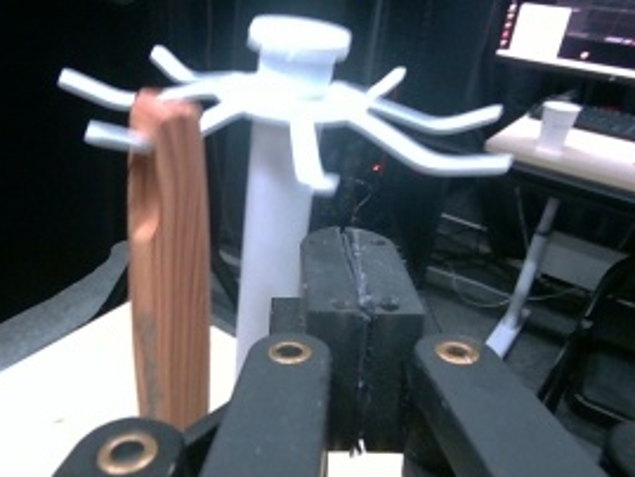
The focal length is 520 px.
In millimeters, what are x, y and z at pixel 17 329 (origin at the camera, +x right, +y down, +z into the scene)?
(-863, 262, 1435)

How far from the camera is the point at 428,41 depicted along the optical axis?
74.64 inches

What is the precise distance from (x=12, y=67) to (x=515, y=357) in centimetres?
165.7

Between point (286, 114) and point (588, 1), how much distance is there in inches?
59.41

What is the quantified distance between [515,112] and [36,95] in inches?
60.05

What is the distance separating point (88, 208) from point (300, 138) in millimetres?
1605

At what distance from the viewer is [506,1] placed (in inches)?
55.97

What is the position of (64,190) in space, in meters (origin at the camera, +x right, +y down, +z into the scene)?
(-0.730, -0.140, 1.449)

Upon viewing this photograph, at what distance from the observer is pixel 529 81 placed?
178.3 cm

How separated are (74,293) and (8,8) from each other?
2.783ft

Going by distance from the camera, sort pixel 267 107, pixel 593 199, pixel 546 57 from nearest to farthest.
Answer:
pixel 267 107 < pixel 593 199 < pixel 546 57

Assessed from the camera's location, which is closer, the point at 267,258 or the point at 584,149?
the point at 267,258

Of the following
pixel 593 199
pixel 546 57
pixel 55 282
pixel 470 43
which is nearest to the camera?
pixel 593 199

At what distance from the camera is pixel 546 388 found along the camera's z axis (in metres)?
1.37

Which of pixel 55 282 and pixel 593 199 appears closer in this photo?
pixel 593 199

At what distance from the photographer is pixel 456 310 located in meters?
1.88

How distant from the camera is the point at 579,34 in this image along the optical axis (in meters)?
1.36

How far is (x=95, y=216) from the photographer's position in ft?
5.18

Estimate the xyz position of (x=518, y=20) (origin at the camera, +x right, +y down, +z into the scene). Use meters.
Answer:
(0.548, -0.599, 1.423)

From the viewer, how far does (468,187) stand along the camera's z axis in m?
2.28

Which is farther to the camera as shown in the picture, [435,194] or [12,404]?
[435,194]

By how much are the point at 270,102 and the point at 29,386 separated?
575mm

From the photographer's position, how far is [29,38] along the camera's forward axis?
1.20 metres
